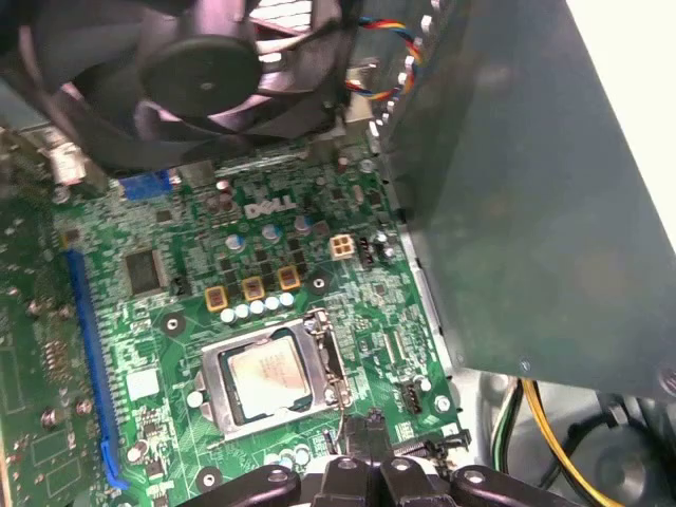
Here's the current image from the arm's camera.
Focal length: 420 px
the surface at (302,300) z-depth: 215 mm
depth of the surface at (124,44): 114 mm
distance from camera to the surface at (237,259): 215 mm
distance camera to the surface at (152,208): 215 mm
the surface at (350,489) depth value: 90 mm
